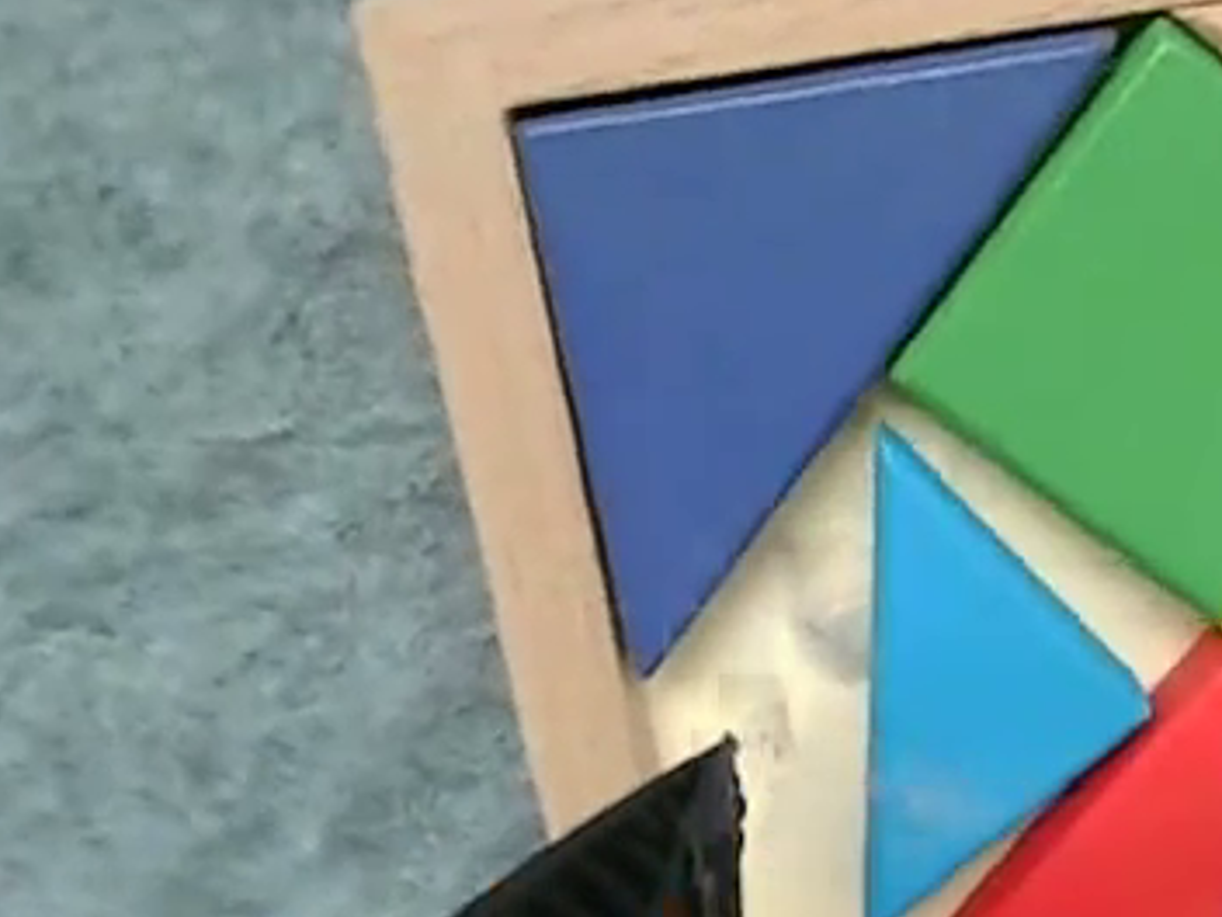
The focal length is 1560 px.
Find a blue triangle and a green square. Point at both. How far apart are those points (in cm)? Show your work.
Blue triangle: pixel (994, 692), depth ≈ 13.9 cm
Green square: pixel (1202, 317), depth ≈ 12.6 cm
Offset in the image plane ≈ 3.5 cm
Depth offset = 13.9 - 12.6 = 1.3 cm
Distance = sqrt(offset in the image plane^2 + depth offset^2) = sqrt(3.5^2 + 1.3^2) = 3.7 cm
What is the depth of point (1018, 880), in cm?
14.4
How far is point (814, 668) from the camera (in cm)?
14.3
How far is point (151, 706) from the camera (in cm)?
14.8
